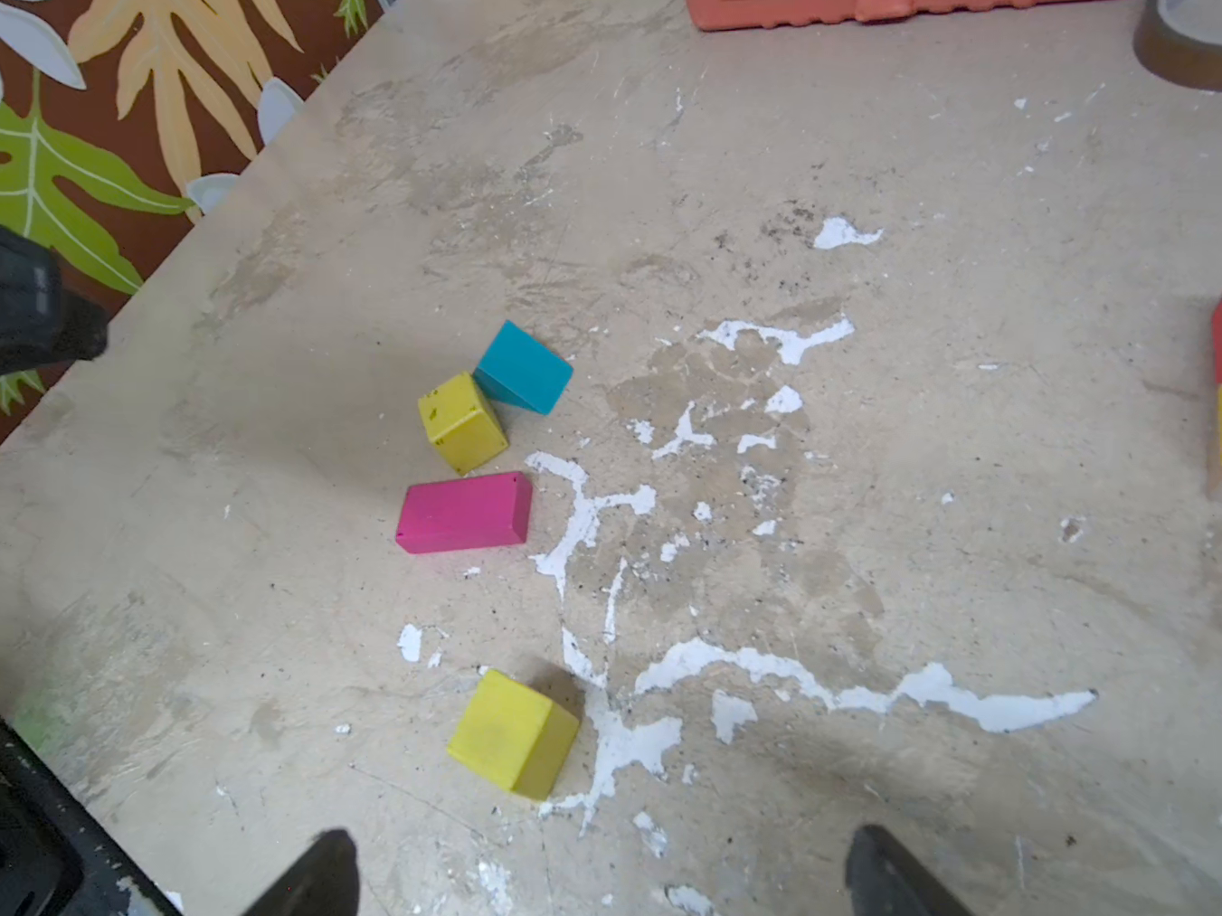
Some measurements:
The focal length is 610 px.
(1) A horizontal line sweeps up the photo from the bottom edge. Which of the pink block @ (464, 514) or the yellow cube @ (512, 740) does it touch first?
Solution: The yellow cube.
(2) From the camera's view, which of the two is not the leftmost: the yellow cube @ (512, 740) or the brown tape roll?
Solution: The brown tape roll.
(3) Treated as a south-up map, would the yellow cube @ (512, 740) lie to the south of the brown tape roll?
Solution: No.
(4) If the brown tape roll gets towed away from the middle of the image, which side goes last, left or right?
Solution: Left.
(5) If y grows downward from the top of the photo, does the pink block @ (464, 514) have a smaller y than the brown tape roll?
Solution: No.
